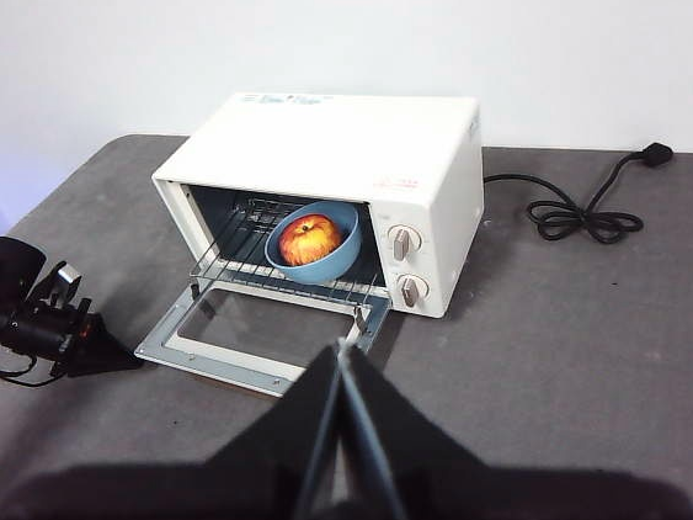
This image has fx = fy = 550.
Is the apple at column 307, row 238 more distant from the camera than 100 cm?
nope
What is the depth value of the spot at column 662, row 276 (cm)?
About 68 cm from the camera.
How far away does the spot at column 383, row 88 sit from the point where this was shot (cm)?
The depth is 92 cm.
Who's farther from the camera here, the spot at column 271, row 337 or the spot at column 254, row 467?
The spot at column 271, row 337, by depth.
